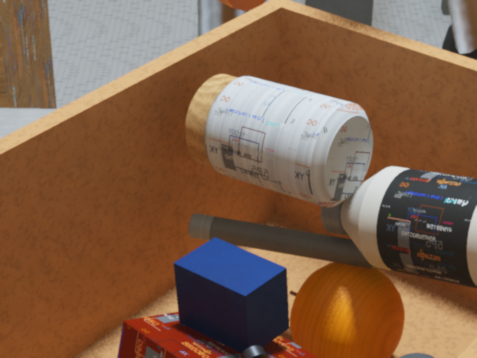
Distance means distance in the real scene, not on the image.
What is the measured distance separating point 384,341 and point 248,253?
0.391 ft

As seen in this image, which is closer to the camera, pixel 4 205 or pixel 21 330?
pixel 4 205

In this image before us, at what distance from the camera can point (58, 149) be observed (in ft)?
2.25

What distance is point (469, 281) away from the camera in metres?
0.65

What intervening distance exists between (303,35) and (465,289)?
0.20 metres

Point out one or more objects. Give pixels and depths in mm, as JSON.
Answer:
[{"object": "block", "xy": [232, 295], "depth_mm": 621}, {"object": "bottle", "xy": [413, 224], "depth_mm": 660}]

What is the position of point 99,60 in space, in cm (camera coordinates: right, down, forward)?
(-35.8, -30.6, 312.2)

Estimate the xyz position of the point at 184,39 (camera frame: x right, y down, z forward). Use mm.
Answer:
(-144, -370, 3227)

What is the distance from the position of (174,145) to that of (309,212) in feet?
0.49

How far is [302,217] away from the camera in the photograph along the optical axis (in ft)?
2.91

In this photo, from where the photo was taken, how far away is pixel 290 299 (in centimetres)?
81.6

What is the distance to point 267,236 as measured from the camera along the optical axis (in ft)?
2.40

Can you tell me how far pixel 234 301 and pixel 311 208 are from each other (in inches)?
10.44

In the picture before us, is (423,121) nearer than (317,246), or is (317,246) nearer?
(317,246)

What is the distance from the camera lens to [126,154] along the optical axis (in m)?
0.74

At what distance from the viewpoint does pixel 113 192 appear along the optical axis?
740 mm

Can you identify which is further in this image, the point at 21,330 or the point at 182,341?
the point at 21,330

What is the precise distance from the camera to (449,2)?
0.86 m
